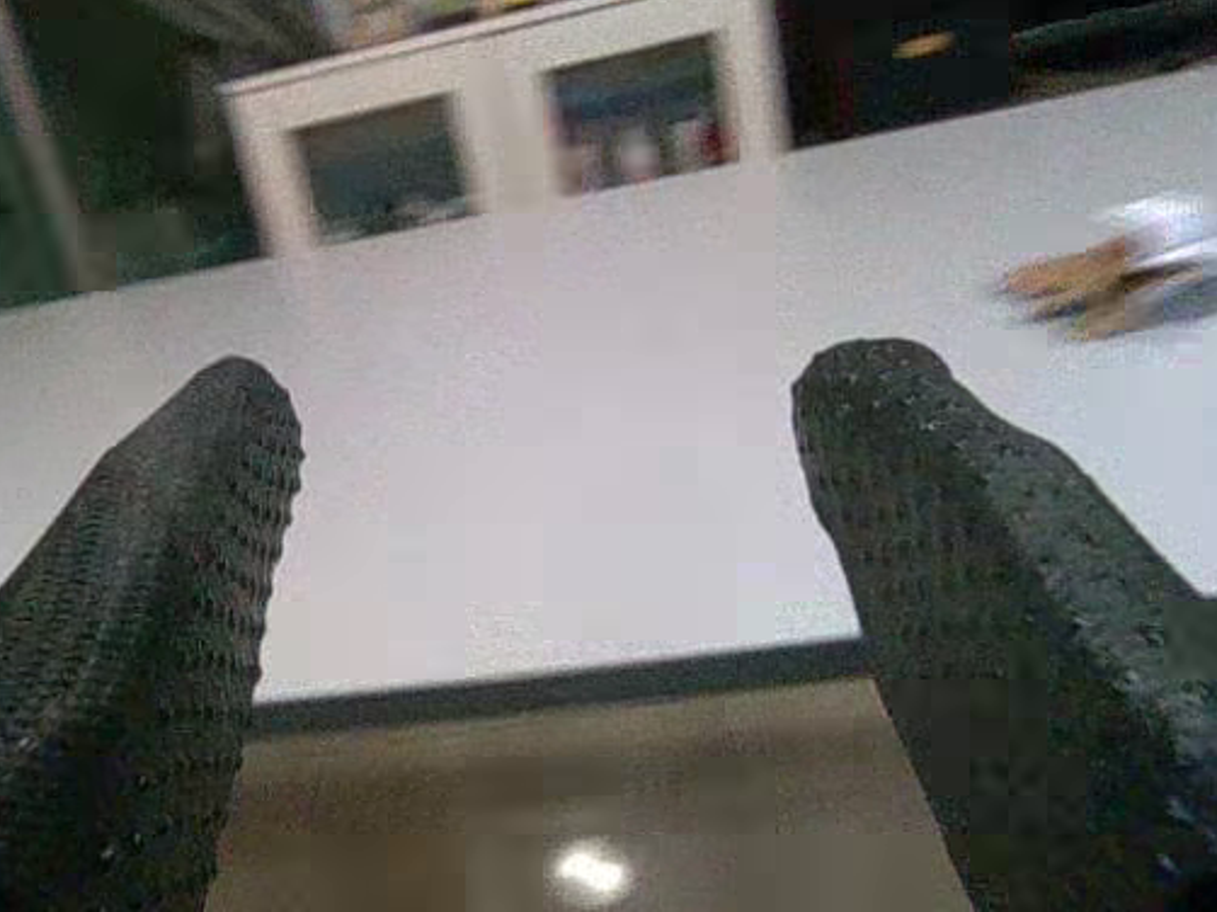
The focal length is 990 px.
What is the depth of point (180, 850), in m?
0.07
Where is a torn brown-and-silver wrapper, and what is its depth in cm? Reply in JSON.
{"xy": [1169, 243], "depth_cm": 44.5}
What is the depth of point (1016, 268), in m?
0.54
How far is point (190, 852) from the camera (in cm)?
7.1
